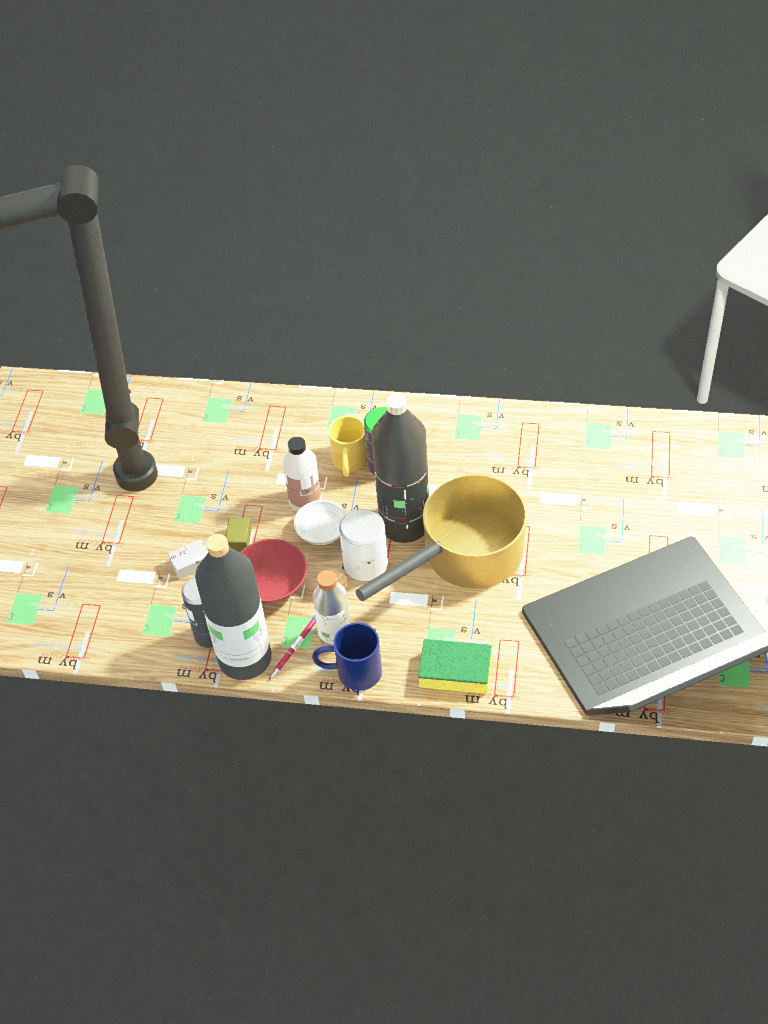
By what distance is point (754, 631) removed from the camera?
2.297 metres

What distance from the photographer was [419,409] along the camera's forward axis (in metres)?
2.638

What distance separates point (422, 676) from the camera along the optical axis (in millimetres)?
2252

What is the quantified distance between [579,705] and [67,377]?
3.835 feet

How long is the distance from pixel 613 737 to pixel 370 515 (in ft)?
3.664

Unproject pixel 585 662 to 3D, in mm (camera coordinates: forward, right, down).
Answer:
(2277, 318, 237)

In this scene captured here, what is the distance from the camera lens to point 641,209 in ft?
13.990

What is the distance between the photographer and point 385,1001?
2873 mm

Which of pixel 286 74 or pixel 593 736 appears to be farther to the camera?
pixel 286 74

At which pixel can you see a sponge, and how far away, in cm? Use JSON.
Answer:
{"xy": [455, 666], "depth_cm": 225.9}

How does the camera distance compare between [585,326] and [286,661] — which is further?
[585,326]

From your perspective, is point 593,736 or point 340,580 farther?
point 593,736

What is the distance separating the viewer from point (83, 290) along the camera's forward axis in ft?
7.219

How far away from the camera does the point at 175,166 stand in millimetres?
4501

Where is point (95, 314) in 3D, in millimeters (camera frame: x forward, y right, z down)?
(2231, -446, -305)

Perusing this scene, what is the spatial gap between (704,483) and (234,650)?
87.0 centimetres

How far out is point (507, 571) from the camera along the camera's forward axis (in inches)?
93.72

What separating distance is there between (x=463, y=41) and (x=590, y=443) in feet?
8.796
